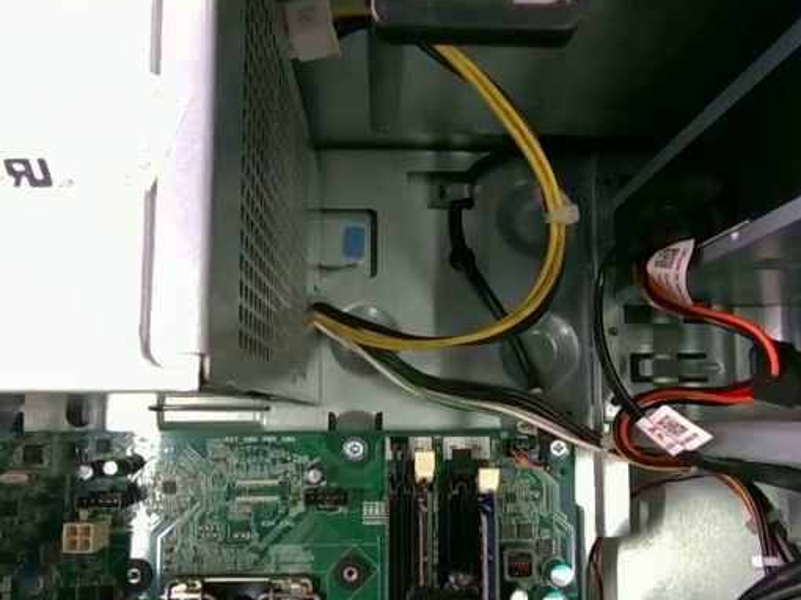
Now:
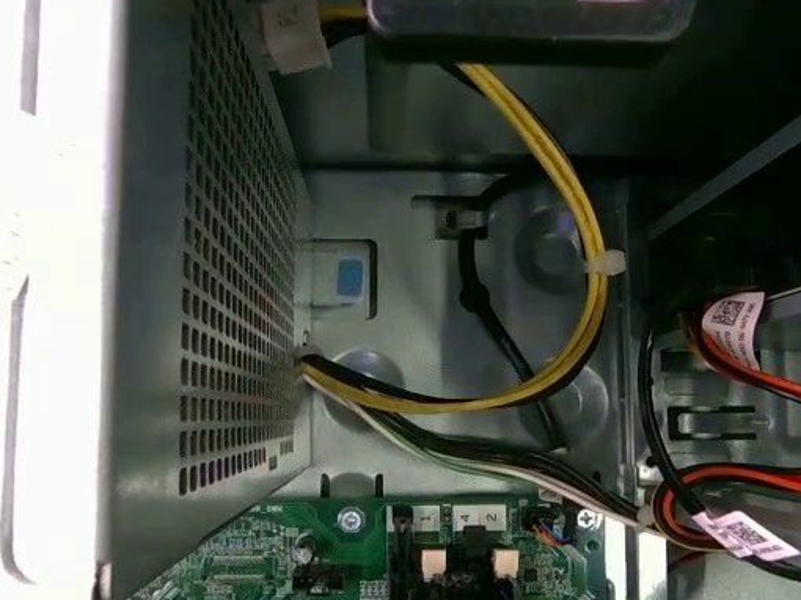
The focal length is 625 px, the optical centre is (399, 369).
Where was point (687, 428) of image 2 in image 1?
[647, 371]
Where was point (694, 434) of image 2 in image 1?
[655, 378]
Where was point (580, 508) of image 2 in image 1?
[552, 438]
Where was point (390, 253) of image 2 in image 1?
[388, 221]
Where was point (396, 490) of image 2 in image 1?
[394, 426]
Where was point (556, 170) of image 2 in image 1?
[522, 138]
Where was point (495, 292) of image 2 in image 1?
[480, 255]
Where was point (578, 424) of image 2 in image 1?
[553, 370]
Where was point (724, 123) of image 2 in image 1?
[673, 104]
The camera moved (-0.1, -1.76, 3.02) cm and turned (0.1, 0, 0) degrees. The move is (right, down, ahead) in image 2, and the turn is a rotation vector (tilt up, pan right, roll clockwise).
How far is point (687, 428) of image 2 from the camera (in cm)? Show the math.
Same point in image 1: (647, 371)
Lens distortion: small
Without the rotation = (647, 371) rotated by (-0.1, 0, 0) degrees = (647, 372)
Shift in y = 372 - 428 = -56 px
Pixels from centre = 372 - 369 = 3 px
Depth = (focal length × move down - pixels from centre × move ahead) / shift = (625 × (-1.76) - 3 × 3.02) / (-56) = (-1100 - 9.06) / (-56) = -1109.06 / (-56) = 19.8 cm
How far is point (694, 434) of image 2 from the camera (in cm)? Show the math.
Same point in image 1: (655, 378)
Lens distortion: small
Without the rotation = (655, 378) rotated by (-0.1, 0, 0) degrees = (655, 379)
Shift in y = 379 - 434 = -55 px
Pixels from centre = 379 - 369 = 10 px
Depth = (focal length × move down - pixels from centre × move ahead) / shift = (625 × (-1.76) - 10 × 3.02) / (-55) = (-1100 - 30.2) / (-55) = -1130.2 / (-55) = 20.5 cm
